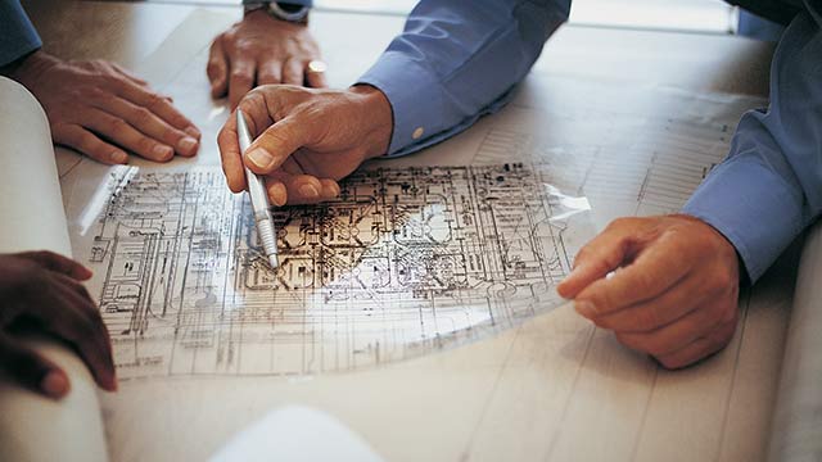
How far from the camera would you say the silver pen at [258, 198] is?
108.1 centimeters.
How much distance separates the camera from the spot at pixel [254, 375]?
97.9 centimeters.
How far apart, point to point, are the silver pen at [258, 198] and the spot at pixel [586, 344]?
28.6 centimeters.
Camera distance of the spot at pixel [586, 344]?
101.4 centimeters.
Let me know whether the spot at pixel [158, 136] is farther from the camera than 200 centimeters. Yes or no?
No.
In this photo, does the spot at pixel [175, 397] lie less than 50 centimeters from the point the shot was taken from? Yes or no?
No.
